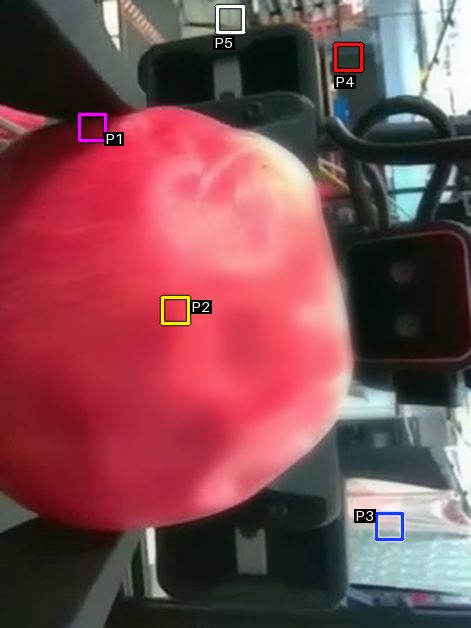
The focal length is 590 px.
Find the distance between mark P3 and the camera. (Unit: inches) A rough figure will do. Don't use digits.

One hundred fifty inches.

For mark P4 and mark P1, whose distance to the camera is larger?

Mark P4.

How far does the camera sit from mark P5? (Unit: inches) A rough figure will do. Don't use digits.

One hundred seventy-seven inches.

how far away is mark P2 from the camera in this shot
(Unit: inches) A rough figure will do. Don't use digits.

Three inches.

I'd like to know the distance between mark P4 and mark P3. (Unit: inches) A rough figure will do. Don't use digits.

One hundred thirty-eight inches.

